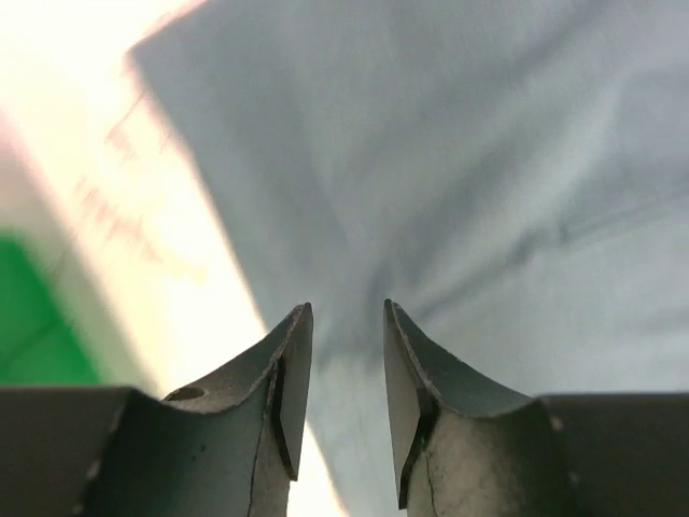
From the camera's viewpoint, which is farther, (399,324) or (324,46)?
(324,46)

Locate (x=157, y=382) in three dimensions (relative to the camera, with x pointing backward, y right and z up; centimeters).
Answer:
(-22.3, -10.3, -6.5)

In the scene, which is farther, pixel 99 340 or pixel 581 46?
pixel 99 340

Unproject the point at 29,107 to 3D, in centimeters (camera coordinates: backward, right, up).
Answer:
(-18.1, -13.9, 6.6)

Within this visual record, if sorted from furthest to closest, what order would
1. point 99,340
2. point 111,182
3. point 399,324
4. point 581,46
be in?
point 99,340 > point 111,182 > point 581,46 > point 399,324

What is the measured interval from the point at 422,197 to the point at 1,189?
0.635 ft

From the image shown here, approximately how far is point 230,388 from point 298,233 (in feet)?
0.389

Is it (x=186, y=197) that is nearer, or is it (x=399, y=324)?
(x=399, y=324)

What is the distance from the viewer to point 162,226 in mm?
195

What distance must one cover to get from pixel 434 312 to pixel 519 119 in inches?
3.62

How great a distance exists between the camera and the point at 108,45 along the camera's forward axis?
0.563 feet

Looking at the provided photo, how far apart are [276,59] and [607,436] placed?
17.4cm

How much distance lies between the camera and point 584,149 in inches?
6.78

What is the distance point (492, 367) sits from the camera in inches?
8.17

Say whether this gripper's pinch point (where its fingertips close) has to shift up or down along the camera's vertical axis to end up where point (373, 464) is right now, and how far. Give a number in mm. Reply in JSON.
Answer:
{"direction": "down", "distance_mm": 94}

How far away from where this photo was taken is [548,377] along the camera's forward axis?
0.680ft

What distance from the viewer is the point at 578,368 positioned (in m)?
0.205

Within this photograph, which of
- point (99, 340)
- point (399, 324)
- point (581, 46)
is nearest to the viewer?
point (399, 324)

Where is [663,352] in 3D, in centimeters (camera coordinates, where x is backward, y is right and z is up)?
(-19.9, 14.9, -4.4)

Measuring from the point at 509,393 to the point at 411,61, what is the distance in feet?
0.450

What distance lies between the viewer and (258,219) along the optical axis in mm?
191

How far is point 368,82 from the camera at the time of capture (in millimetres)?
170

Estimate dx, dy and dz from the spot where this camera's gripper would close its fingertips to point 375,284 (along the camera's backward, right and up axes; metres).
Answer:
(-0.048, 0.013, 0.007)

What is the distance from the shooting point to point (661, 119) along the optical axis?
0.167 meters

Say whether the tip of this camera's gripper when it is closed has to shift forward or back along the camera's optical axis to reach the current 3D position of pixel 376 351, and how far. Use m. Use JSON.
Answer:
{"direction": "forward", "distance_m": 0.060}

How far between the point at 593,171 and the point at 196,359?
0.675 ft

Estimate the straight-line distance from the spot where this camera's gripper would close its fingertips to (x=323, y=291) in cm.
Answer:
5.2
